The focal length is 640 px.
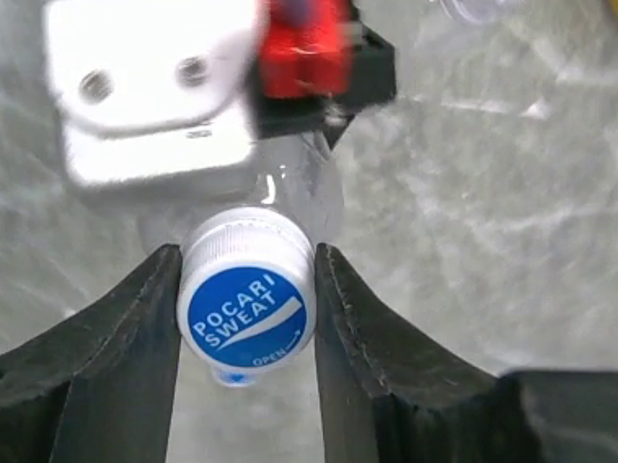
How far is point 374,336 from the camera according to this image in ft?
0.302

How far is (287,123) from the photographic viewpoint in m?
0.134

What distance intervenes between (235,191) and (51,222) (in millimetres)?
308

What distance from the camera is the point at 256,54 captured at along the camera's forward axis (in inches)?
5.03

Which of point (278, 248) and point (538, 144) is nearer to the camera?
point (278, 248)

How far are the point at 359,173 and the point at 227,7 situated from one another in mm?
353

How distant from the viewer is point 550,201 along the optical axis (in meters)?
0.534

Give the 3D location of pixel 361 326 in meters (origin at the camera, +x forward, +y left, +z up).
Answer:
(0.096, -0.007, -0.014)

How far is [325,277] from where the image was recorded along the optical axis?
12.1 centimetres

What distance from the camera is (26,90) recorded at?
394 millimetres

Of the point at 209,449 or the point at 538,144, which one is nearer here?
the point at 209,449

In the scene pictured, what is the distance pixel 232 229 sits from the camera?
0.136 metres

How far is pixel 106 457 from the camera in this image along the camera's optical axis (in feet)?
0.271

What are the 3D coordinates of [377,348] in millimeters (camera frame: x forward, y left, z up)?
(88, -9, -15)

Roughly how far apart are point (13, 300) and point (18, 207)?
61 mm

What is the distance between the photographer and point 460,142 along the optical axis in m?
0.501

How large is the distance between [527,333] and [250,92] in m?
0.469

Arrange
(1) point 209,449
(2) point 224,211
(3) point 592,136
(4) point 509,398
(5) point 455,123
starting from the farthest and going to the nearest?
(3) point 592,136
(5) point 455,123
(1) point 209,449
(2) point 224,211
(4) point 509,398

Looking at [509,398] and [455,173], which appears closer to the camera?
[509,398]

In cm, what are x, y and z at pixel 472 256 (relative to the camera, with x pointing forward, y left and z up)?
(51.7, -12.8, -1.9)

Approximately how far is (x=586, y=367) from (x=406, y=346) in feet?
1.764

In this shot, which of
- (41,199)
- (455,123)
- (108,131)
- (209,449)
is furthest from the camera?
(455,123)

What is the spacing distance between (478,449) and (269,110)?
0.328 ft
